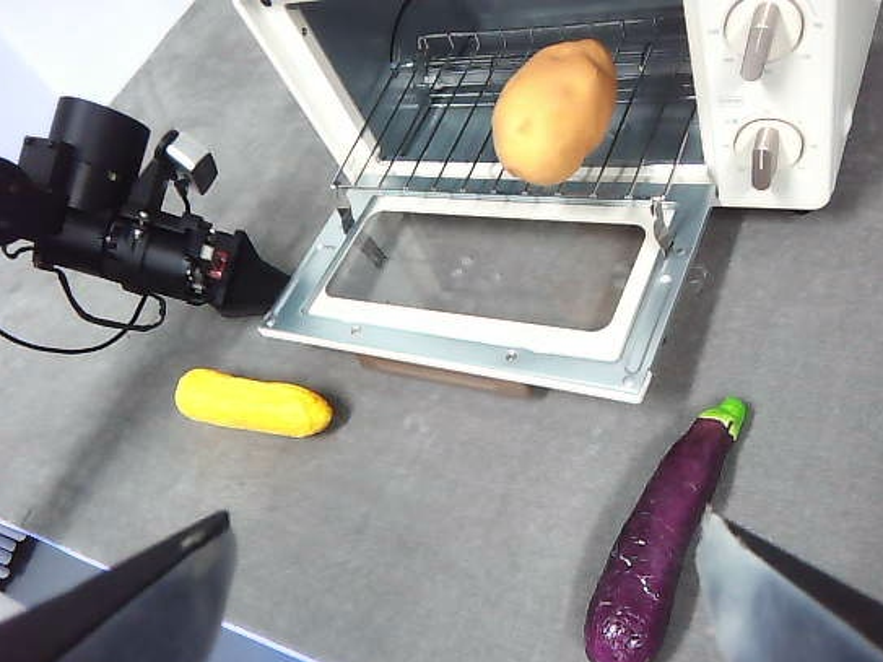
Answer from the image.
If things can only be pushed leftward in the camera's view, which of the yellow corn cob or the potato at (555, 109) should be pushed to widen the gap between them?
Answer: The yellow corn cob
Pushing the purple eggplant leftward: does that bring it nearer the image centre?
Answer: Yes
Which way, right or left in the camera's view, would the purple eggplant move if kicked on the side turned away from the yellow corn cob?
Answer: Left
